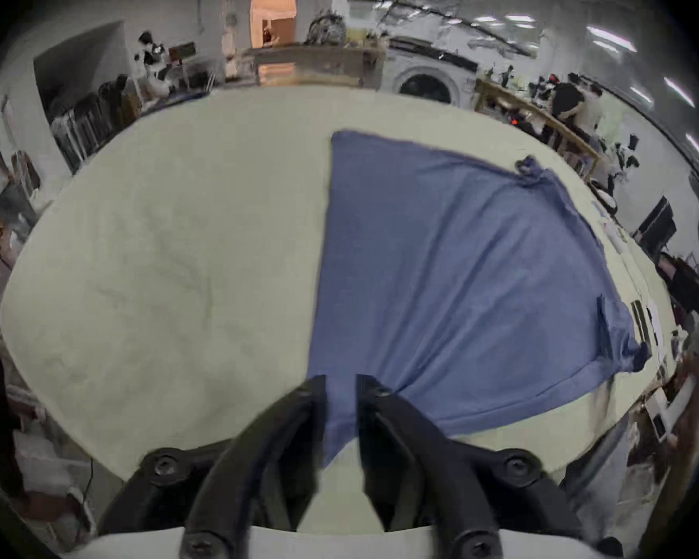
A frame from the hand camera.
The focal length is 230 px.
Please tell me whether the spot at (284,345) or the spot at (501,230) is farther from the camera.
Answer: The spot at (501,230) is farther.
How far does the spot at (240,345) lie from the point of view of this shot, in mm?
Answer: 183 mm from the camera.
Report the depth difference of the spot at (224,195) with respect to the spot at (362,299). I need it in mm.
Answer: Around 35 mm deeper.
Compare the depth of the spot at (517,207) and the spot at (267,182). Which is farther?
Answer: My answer is the spot at (517,207).
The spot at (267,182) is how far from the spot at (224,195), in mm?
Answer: It's about 61 mm.
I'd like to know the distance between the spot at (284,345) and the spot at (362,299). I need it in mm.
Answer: My estimate is 85 mm.
